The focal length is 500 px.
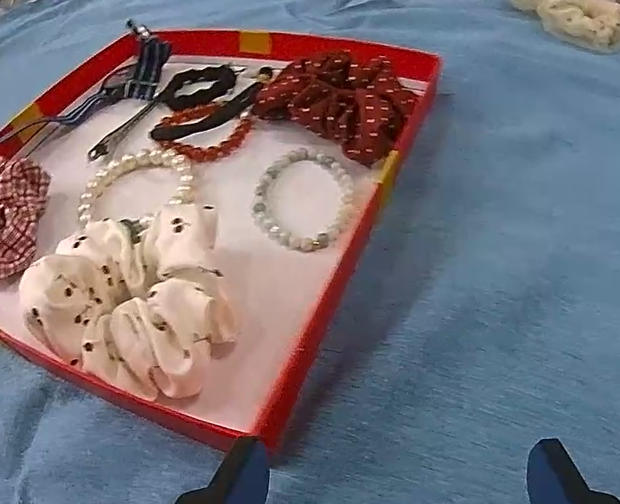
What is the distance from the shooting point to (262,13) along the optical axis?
423mm

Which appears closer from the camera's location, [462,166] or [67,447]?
[67,447]

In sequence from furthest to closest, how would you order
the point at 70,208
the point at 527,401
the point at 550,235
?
the point at 70,208 → the point at 550,235 → the point at 527,401

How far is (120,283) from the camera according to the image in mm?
194

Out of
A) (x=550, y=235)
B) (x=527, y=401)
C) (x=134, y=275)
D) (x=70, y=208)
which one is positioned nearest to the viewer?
(x=527, y=401)

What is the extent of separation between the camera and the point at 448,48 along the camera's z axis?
0.350 meters

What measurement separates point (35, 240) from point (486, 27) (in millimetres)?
380

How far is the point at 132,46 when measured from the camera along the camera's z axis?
1.246 feet

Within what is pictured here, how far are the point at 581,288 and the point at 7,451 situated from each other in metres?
0.272

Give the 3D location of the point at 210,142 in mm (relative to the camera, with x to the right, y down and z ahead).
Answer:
(-59, -64, 281)

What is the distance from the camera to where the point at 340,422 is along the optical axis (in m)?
0.169

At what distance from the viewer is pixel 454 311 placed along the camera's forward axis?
0.196 meters

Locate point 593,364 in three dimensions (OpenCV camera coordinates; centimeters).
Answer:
(11.5, 4.4, 17.3)

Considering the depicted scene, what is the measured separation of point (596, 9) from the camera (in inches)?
14.39

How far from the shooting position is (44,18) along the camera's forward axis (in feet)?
1.746

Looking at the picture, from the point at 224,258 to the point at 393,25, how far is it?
279mm

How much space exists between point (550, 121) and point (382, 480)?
0.821 ft

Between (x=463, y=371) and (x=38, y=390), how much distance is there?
182 mm

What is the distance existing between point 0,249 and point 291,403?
17.2 centimetres

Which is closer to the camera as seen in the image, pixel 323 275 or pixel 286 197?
pixel 323 275

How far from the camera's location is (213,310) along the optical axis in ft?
0.581

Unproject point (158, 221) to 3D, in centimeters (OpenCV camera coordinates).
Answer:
(-6.2, -1.4, 19.6)

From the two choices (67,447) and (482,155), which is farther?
(482,155)
